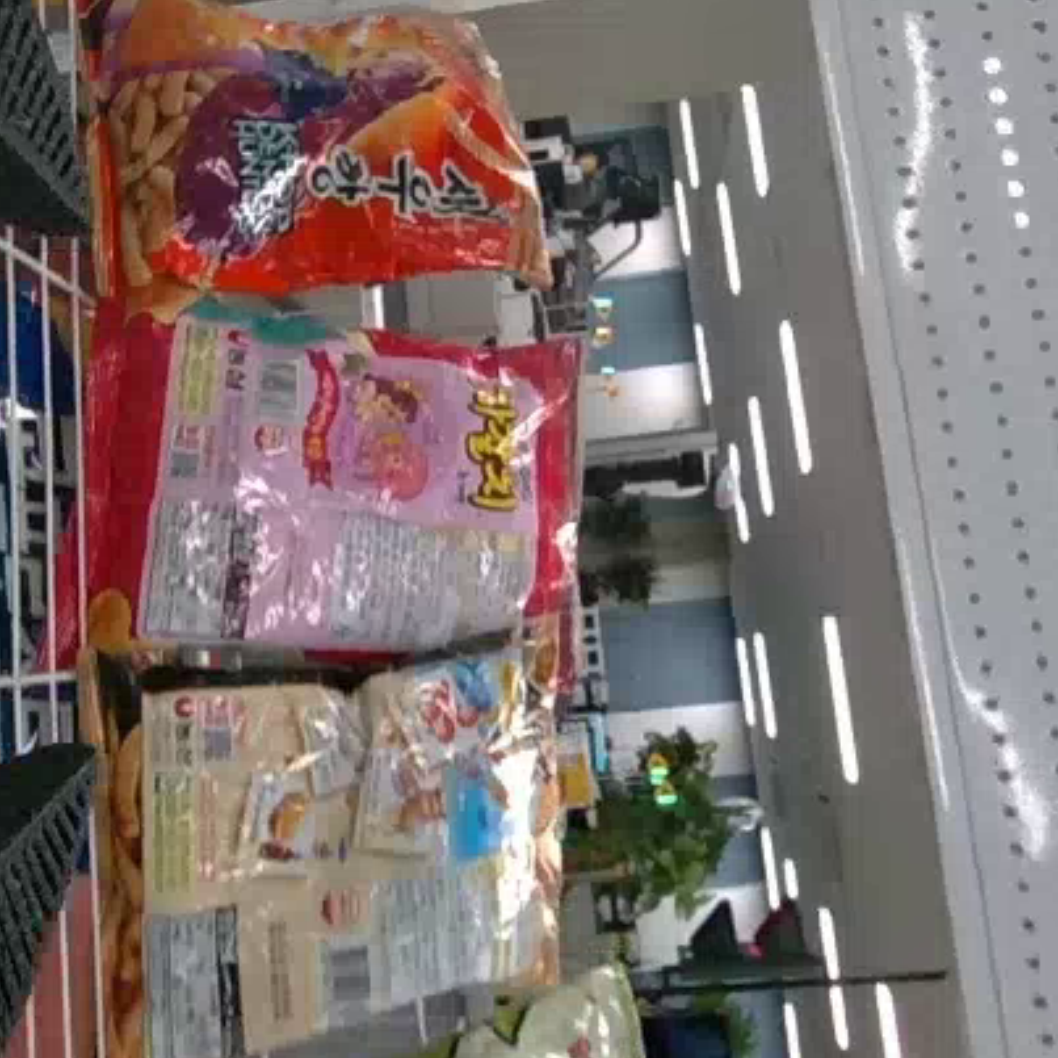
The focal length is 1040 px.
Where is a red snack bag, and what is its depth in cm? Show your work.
Location: (311, 489)
Edges: (88, 471), (575, 497)
Size in pixels = √((575 - 88)² + (497 - 471)²) = 488 px
Physical size ≈ 22.3 cm
Depth = focal length × physical size / size in pixels = 1040 × 22.3 / 488 = 47.5 cm
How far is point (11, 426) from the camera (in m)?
0.462
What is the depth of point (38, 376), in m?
0.470
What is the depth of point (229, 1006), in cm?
39.1
